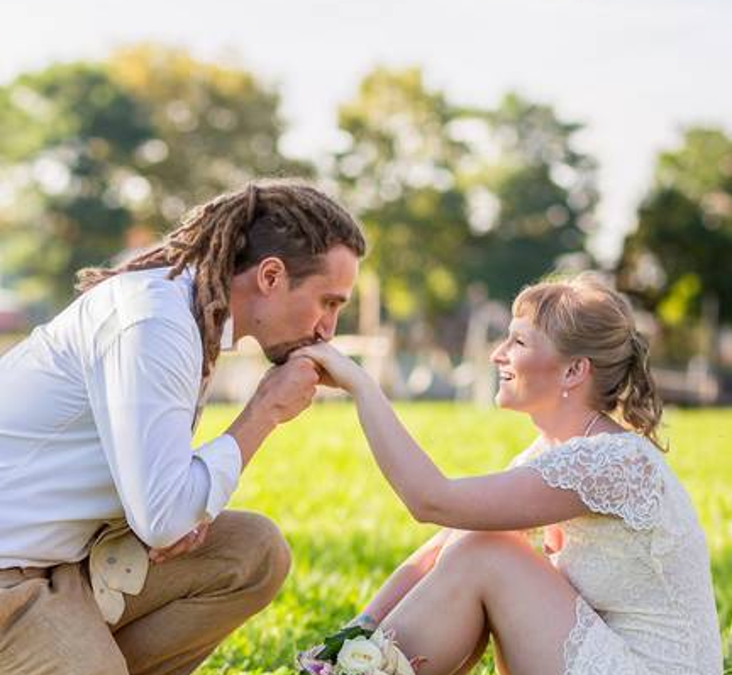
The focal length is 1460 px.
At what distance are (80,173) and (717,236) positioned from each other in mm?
21441

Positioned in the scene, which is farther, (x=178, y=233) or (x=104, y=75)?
(x=104, y=75)

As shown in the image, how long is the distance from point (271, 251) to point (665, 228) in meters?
47.4

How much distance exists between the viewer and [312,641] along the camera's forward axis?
4994 mm

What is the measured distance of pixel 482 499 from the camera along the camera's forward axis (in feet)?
11.6

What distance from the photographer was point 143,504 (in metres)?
3.19

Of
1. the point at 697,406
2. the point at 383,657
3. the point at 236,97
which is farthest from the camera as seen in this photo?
the point at 236,97

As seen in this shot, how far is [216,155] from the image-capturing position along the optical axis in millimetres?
47643

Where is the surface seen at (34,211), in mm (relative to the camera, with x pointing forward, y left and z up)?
(47885, 10932, 4170)

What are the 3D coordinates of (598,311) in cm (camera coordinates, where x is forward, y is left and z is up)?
(374, -59, 7)

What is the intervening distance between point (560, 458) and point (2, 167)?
154 feet

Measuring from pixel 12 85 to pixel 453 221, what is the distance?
624 inches

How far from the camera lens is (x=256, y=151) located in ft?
156

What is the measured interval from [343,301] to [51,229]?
45179 millimetres

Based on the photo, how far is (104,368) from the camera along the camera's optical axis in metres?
3.26

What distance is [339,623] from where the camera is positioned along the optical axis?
5186 millimetres

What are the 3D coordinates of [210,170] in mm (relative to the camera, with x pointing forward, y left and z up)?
(47810, 5084, 5470)

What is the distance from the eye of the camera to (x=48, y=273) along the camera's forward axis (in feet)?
155

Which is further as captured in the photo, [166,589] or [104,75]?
[104,75]

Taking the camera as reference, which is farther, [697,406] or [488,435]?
[697,406]

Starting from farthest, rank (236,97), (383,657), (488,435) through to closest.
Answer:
(236,97) → (488,435) → (383,657)

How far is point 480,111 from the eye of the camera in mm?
56441

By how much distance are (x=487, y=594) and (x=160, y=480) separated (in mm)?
865
